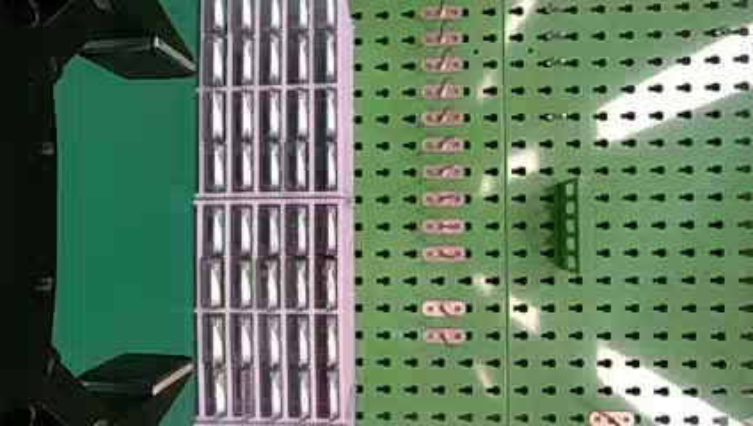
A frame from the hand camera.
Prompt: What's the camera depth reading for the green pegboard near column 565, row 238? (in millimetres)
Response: 663 millimetres

